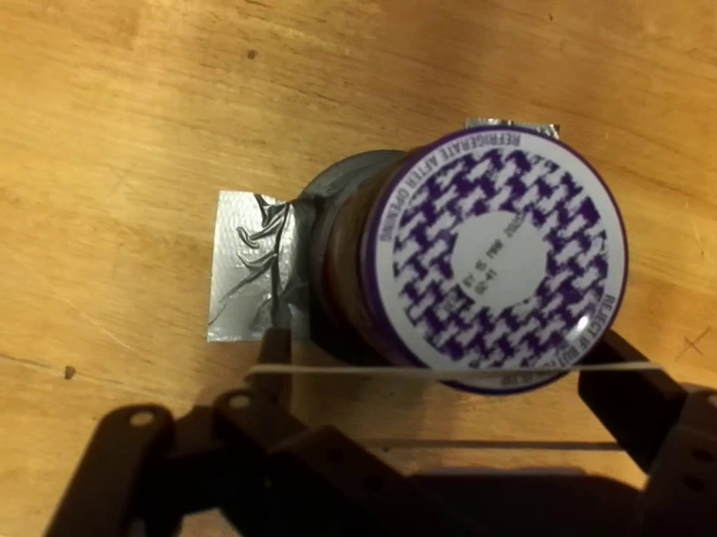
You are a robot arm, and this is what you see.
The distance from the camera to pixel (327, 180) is 258 mm.
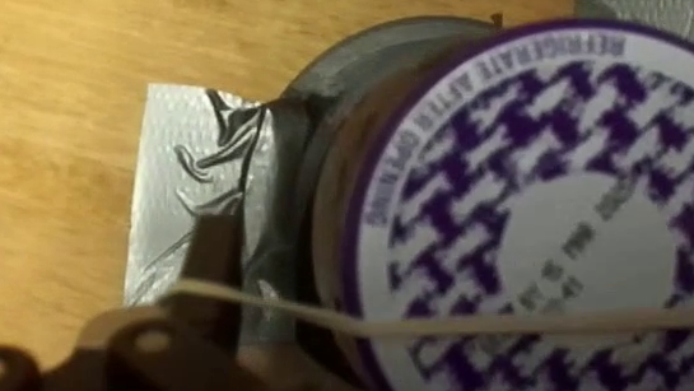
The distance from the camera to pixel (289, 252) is 257 mm.
